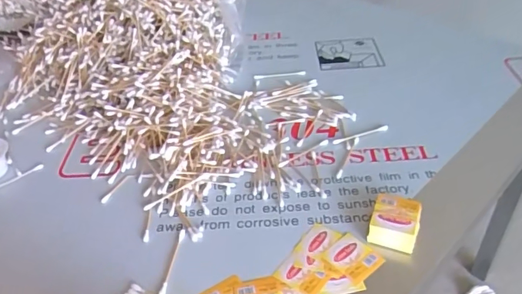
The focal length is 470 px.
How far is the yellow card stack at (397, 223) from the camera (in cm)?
43.7
